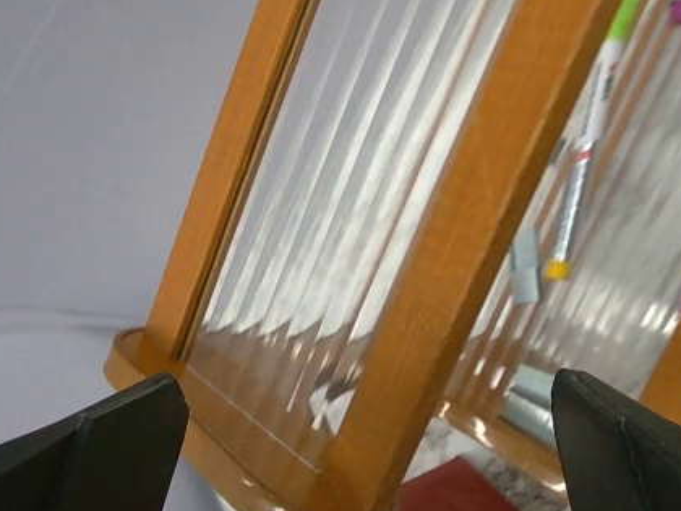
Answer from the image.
which is nearer, pixel column 482, row 364 or pixel column 21, row 249
pixel column 482, row 364
which is nearer, pixel column 195, row 59 or pixel column 146, row 343
pixel column 146, row 343
which is nearer, pixel column 156, row 343 or pixel column 7, row 55
pixel column 156, row 343
Checking: how far is pixel column 573, row 201 from my camera right now, in centimeters?
26.0 cm
Not the pixel distance, the real one: how far is pixel column 156, row 343 from pixel column 7, row 55, in centimeters?
27.1 cm
Find the distance between pixel column 482, row 364 and pixel column 573, row 201. Give it in centimeters.
8.2 cm
